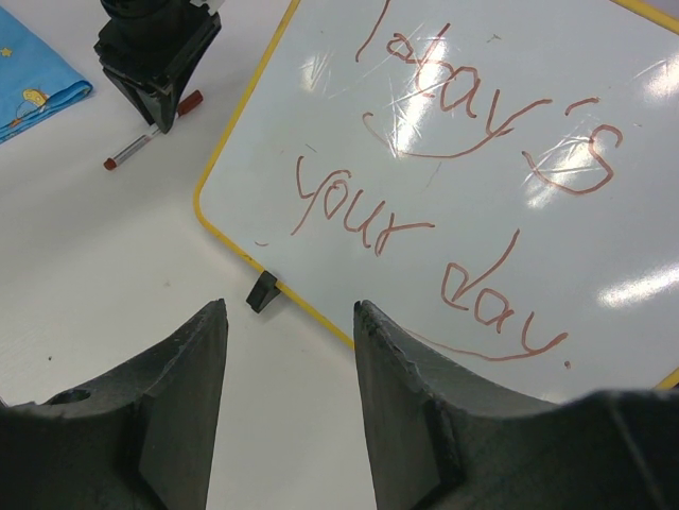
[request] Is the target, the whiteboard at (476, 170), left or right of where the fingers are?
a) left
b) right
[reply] b
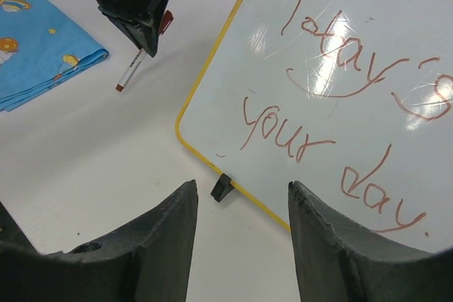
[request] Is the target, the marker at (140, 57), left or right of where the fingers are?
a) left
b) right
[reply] a
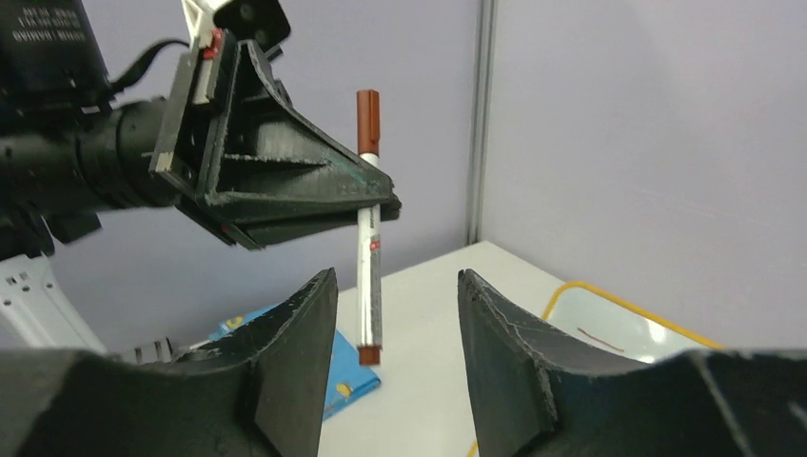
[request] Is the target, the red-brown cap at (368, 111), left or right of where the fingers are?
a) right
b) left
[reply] b
